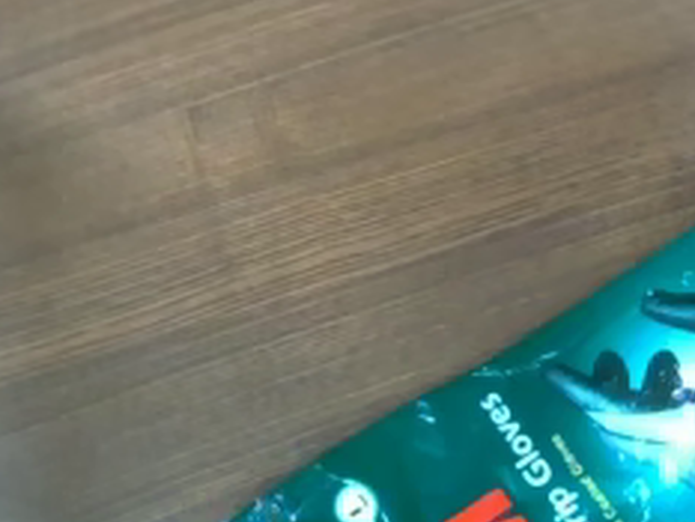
the depth at the spot at (138, 335) in centimeters? A rough figure will do. From the lens, the spot at (138, 335) is about 39cm away.
Less than 30cm from the camera: is that where the spot at (604, 329) is? no
Based on this photo, what's the distance between the spot at (678, 395) and the spot at (604, 329) in centimeters? A rough figure will do. Measured in 3D, the distance from the spot at (678, 395) to the spot at (604, 329) is 4cm.
what is distance of the spot at (117, 302) to the camera
Measure in centimeters. A rough figure will do. The distance between the lens and the spot at (117, 302) is 40cm.
